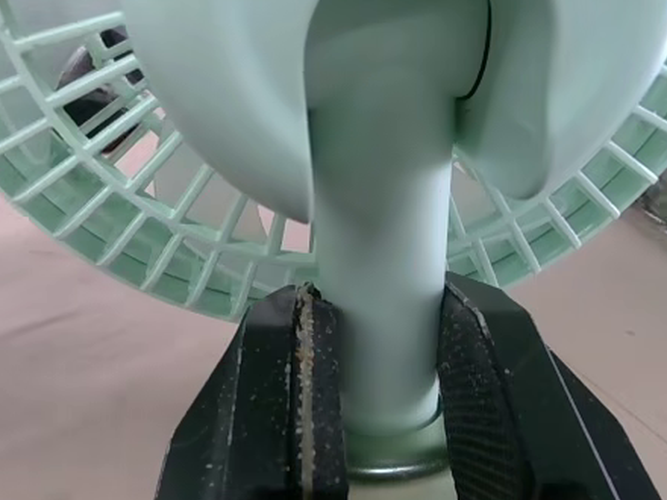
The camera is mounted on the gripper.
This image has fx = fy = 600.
1. So how far away from us is the spot at pixel (396, 52) in this picture?
The spot at pixel (396, 52) appears at a camera distance of 62 mm.
2. Depth to the spot at pixel (428, 208), please.
The range from the camera to the spot at pixel (428, 208) is 77 mm.
3. Could you work out the distance between the spot at pixel (428, 208) and the spot at pixel (396, 52)?
The estimated distance from the spot at pixel (396, 52) to the spot at pixel (428, 208) is 22 mm.
4. Okay, the spot at pixel (405, 125) versus the spot at pixel (196, 297): which one's closer to the camera?
Comparing the spot at pixel (405, 125) with the spot at pixel (196, 297), the nearer to the camera is the spot at pixel (405, 125).
5. Distance from camera to the spot at pixel (182, 285) minus distance to the spot at pixel (375, 190): what is it?
The spot at pixel (182, 285) is more remote from the camera than the spot at pixel (375, 190) by 31 mm.
6. What distance is the spot at pixel (250, 405) from the camera at?
The camera is separated from the spot at pixel (250, 405) by 63 mm.
